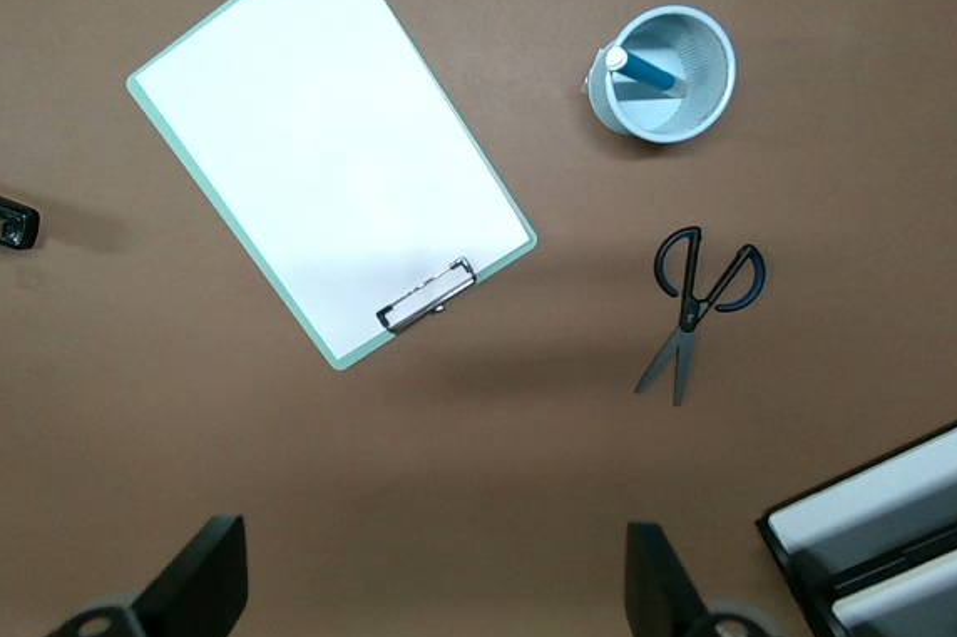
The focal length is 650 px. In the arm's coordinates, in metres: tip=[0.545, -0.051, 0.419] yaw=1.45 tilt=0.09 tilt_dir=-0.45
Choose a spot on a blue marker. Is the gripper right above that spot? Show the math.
Blue marker: at (626, 64)
Going straight down, the gripper lands at: (480, 276)
Gap right in the image ≈ 0.106 m
Gap up in the image ≈ 0.163 m
Image right, in the arm's axes = (cos(yaw), sin(yaw)) = (cos(1.45), sin(1.45)) = (0.121, 0.993)
Image up, in the arm's axes = (-sin(yaw), cos(yaw)) = (-0.993, 0.121)
Move = gap right × image right + gap up × image up = 0.106 × (0.121, 0.993) + 0.163 × (-0.993, 0.121) = (-0.149, 0.125) m
Goal = tip + move = (0.545, -0.051) + (-0.149, 0.125) = (0.396, 0.074) m
Length of the move = √((-0.149)² + 0.125²) = 0.194 m
Lined up (within 0.02 m)? 0.194 ≥ 0.02, so no
